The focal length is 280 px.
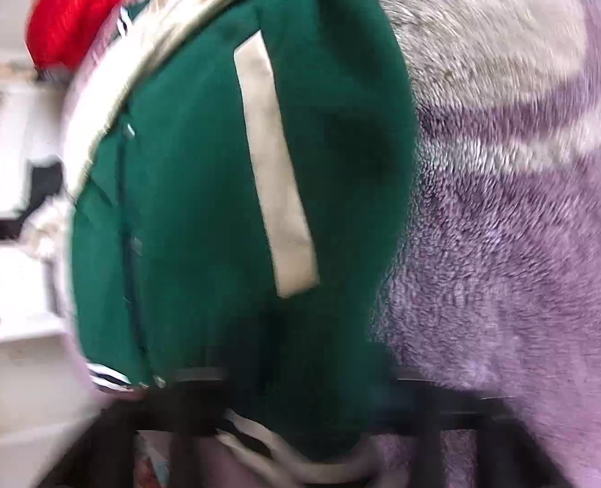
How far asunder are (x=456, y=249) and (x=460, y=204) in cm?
2.3

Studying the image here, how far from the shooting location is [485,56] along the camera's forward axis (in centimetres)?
10.5

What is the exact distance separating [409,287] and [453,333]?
0.118 feet

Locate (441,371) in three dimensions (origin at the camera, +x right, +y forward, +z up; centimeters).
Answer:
(7.9, 13.0, -7.0)

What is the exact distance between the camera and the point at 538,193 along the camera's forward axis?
0.332 feet

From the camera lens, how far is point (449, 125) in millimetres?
125

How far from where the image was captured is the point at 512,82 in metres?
0.100

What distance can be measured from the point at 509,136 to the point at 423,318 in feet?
0.358

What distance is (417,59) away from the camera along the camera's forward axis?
0.128 meters

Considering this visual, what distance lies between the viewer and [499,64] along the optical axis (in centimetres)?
10.2

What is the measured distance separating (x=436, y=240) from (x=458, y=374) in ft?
0.250

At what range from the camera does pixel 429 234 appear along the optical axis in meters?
0.133

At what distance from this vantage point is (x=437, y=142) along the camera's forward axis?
0.425ft

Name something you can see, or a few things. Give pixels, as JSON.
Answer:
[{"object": "green jacket", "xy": [221, 220]}]

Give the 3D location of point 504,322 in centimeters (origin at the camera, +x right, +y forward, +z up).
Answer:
(10.6, 11.3, -4.1)
